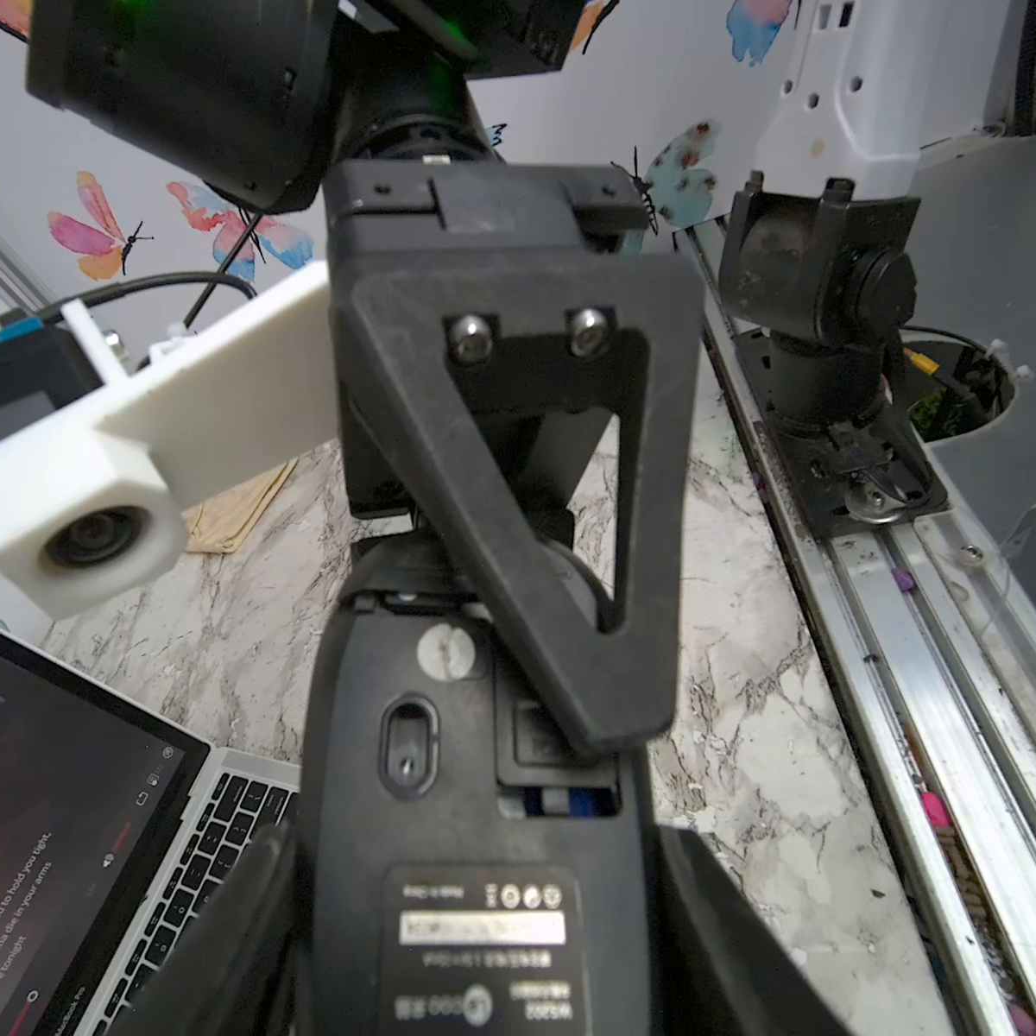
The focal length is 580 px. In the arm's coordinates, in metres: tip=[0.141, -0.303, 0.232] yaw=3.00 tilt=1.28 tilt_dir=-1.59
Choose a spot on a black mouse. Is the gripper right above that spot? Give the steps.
Black mouse: pixel (407, 700)
Going straight down, the gripper lands at: (470, 857)
Error right in the picture ≈ 0.001 m
Error up in the picture ≈ 0.012 m
Picture right, in the arm's axes = (cos(yaw), sin(yaw)) = (cos(3.00), sin(3.00)) = (-0.990, 0.141)
Picture up, in the arm's axes = (-sin(yaw), cos(yaw)) = (-0.141, -0.990)
Move = error right × picture right + error up × picture up = 0.001 × (-0.990, 0.141) + 0.012 × (-0.141, -0.990) = (-0.003, -0.012) m
New position = tip + move = (0.141, -0.303) + (-0.003, -0.012) = (0.138, -0.315) m
Distance to move = √((-0.003)² + (-0.012)²) = 0.012 m
Lined up (within 0.02 m)? 0.012 < 0.02, so yes
